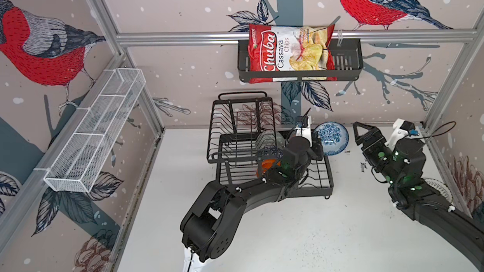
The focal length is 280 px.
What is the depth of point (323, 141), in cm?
95.0
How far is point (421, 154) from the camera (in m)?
0.619
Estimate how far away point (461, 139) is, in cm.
109.9
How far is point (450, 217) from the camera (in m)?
0.540
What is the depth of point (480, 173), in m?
0.964
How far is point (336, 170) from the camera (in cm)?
108.5
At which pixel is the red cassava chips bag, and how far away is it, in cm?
(270, 48), 90.6 cm
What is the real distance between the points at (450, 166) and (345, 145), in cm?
54.0
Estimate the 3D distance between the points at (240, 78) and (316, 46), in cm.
26.9
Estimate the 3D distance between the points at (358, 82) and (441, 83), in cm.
33.1
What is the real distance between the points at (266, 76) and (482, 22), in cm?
72.5
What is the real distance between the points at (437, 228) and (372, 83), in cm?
72.2
